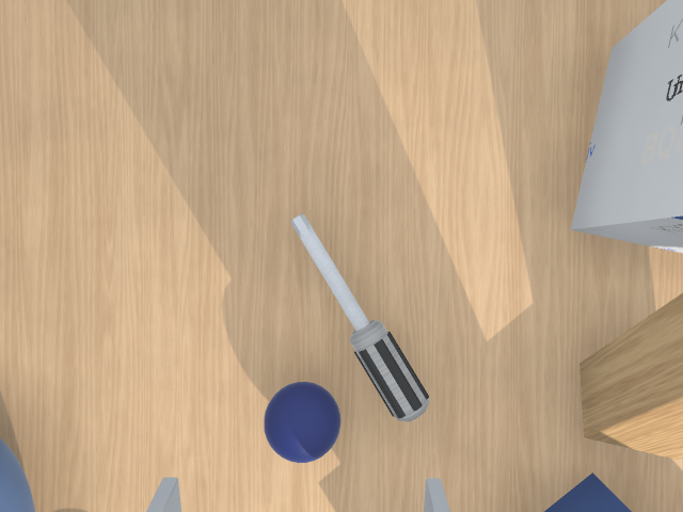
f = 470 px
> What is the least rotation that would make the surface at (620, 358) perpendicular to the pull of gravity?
about 90 deg
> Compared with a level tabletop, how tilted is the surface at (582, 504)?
about 90 deg
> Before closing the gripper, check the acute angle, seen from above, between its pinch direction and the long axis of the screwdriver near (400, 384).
about 58 deg
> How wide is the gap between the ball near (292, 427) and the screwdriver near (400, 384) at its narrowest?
about 23 millimeters
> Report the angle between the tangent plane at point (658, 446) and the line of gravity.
about 33 deg
